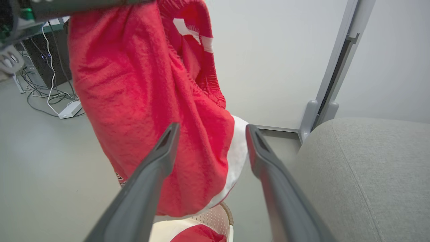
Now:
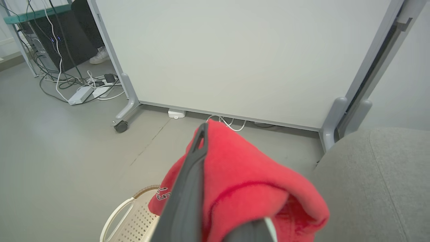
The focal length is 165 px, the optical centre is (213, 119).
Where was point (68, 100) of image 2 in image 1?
[59, 114]
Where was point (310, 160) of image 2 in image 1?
[292, 158]
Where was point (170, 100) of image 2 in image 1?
hidden
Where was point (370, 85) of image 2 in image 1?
[335, 88]
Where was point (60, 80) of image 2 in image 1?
[50, 95]
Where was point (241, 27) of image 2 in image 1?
[225, 43]
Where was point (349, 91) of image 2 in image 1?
[319, 94]
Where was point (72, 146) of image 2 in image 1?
[63, 156]
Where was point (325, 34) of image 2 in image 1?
[294, 48]
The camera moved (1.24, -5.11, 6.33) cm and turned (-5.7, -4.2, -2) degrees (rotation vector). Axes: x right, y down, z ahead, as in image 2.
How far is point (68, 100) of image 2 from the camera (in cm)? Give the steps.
Same point in image 1: (59, 114)
Lens distortion: too large to triangulate
Depth by eye ≈ 109.4 cm
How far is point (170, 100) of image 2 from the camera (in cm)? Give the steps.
Same point in image 1: hidden, so can't triangulate
Depth by eye ≈ 83.8 cm
